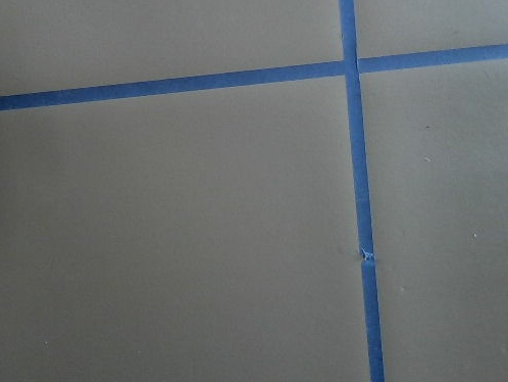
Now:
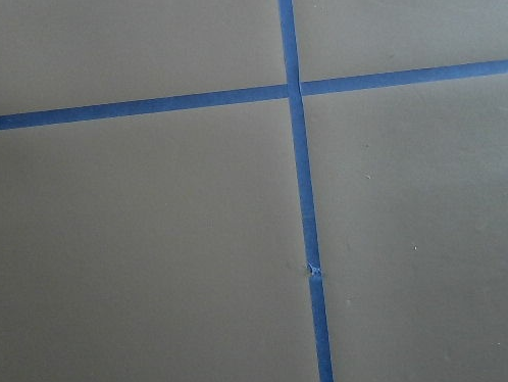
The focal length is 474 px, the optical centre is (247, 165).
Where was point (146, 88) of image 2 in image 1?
[197, 64]
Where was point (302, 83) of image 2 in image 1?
[359, 59]
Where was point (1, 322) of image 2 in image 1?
[50, 298]
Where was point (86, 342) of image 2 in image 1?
[133, 321]
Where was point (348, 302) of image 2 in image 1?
[401, 290]
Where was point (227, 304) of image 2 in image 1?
[276, 288]
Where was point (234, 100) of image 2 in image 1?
[287, 77]
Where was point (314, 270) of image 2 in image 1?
[367, 255]
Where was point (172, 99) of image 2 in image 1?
[224, 76]
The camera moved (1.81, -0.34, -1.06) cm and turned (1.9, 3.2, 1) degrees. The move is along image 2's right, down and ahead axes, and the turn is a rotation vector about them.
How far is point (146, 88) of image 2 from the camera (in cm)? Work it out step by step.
In image 1: (197, 64)
Lens distortion: small
With the camera's turn undone = (197, 64) rotated by (-1.9, -3.2, -1) degrees = (169, 81)
Shift in x = 169 − 146 = 23 px
Pixels from centre = 169 − 247 = -78 px
Depth = (focal length × move right − pixels from centre × move ahead) ÷ shift = (474 × 1.81 − (-78) × (-1.06)) ÷ 23 = (857.94 − 82.68) ÷ 23 = 775.26 ÷ 23 = 33.7 cm
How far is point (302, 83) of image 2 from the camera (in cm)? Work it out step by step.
In image 1: (359, 59)
Lens distortion: small
With the camera's turn undone = (359, 59) rotated by (-1.9, -3.2, -1) degrees = (329, 75)
Shift in x = 329 − 302 = 27 px
Pixels from centre = 329 − 247 = 82 px
Depth = (focal length × move right − pixels from centre × move ahead) ÷ shift = (474 × 1.81 − 82 × (-1.06)) ÷ 27 = (857.94 − (-86.92)) ÷ 27 = 944.86 ÷ 27 = 35.0 cm
